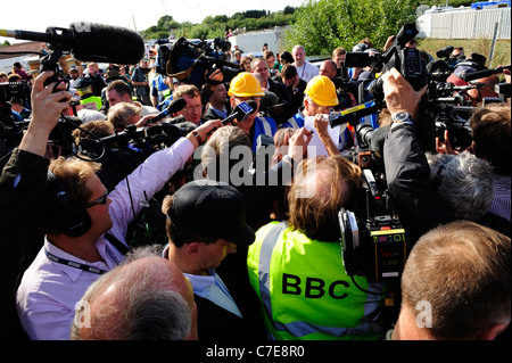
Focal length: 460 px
Before I do anything, I need to know how wide the black baseball cap at [212, 212] is. Answer in m. Number only. Answer: 0.16
Depth to the recording device at [195, 60], please. Answer in m. Number only. Answer: 2.92
Any idea how wide the recording device at [195, 60] is? Answer in m. Number only. Answer: 0.27
